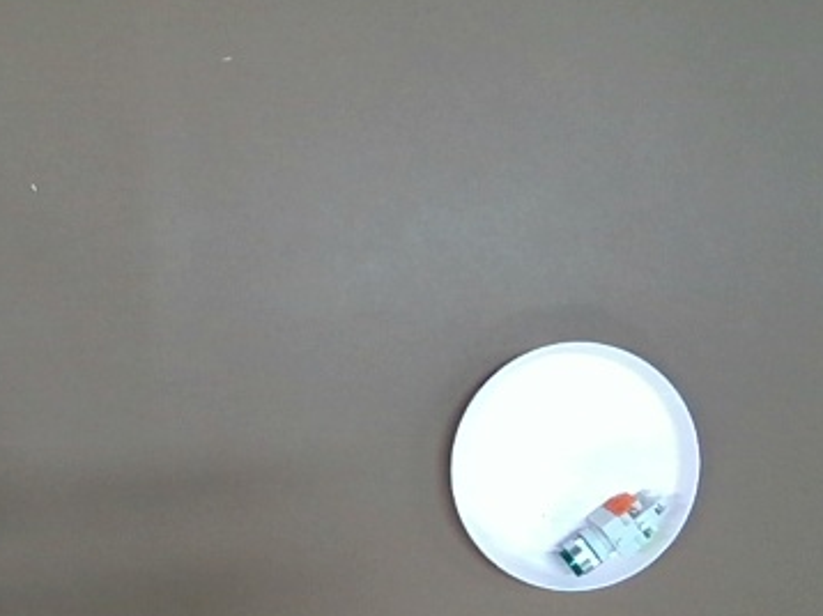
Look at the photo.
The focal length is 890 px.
- how wide would u say the white plate near (578, 424) is
- Around 0.185 m.
- the depth at the white plate near (578, 424)?
- Around 0.660 m.
